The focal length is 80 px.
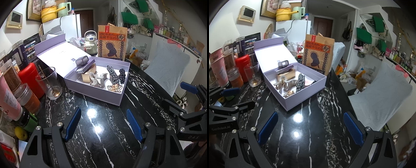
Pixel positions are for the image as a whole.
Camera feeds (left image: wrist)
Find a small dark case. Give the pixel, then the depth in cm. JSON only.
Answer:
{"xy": [82, 60], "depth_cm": 31.1}

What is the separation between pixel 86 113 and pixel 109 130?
9.1 centimetres

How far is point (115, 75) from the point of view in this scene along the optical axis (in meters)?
0.310

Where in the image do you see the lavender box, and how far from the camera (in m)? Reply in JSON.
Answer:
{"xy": [103, 95], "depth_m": 0.255}

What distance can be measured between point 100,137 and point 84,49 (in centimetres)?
48.6

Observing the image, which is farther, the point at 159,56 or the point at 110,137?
the point at 159,56

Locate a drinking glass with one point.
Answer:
(49, 82)

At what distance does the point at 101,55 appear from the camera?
16.32 inches

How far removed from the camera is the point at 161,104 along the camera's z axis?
0.251 metres

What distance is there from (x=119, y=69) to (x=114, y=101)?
22.0 centimetres

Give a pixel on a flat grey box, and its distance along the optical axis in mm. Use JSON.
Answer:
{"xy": [85, 67], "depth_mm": 318}

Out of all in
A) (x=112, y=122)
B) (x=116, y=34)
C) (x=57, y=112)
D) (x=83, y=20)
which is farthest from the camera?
(x=83, y=20)

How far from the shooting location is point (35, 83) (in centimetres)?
23.3

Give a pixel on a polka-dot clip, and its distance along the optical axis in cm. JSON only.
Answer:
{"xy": [122, 75], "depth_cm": 33.9}

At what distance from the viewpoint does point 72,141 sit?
171mm

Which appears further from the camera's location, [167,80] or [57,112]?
[167,80]

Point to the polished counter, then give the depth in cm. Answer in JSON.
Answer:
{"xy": [98, 142], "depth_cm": 17.6}

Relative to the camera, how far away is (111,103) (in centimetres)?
26.3

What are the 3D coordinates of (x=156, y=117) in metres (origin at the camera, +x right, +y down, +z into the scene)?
(0.184, 0.104, 0.217)

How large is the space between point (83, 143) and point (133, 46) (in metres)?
2.315

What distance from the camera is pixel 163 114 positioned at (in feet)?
0.719

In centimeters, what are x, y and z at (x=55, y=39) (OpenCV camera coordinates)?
(-27.2, -27.3, 33.6)

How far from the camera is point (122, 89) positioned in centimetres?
24.1
